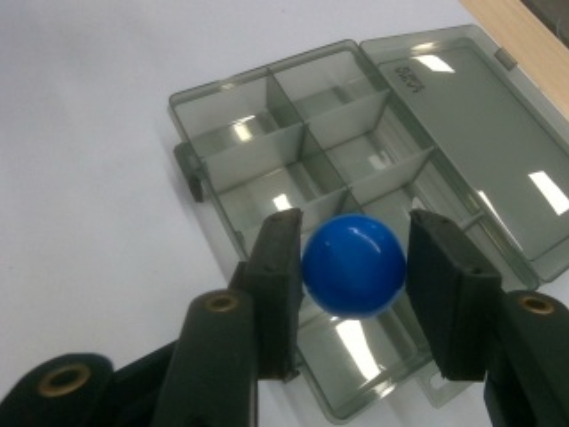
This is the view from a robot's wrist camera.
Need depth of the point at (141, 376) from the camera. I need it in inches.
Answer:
about 2.4 inches
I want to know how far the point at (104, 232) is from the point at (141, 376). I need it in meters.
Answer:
about 0.194 meters
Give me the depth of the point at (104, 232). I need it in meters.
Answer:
about 0.236 meters
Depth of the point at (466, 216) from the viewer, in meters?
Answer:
about 0.239 meters
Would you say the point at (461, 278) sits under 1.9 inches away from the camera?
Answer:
no
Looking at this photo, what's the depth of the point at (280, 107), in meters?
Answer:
about 0.251 meters
